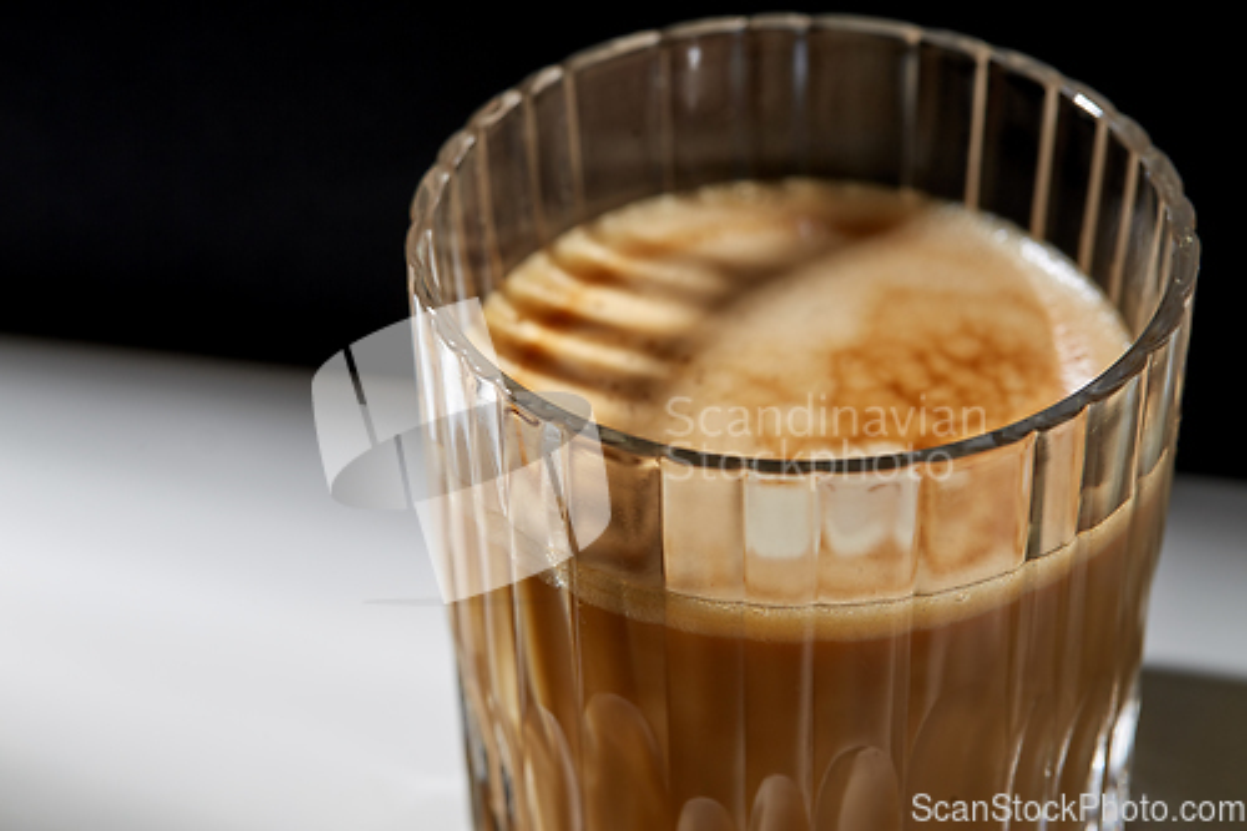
Operator: Need to know how long the tan crema foam near (x=804, y=325) is before moving on. (Unit: mm) No need to be exact. Say it as you would aloud.
Robot: seventy-two millimetres
Operator: distance from camera to the tan crema foam near (x=804, y=325), in mm? No need to be exact. Say it as you would aloud.
Robot: two hundred eighty-six millimetres
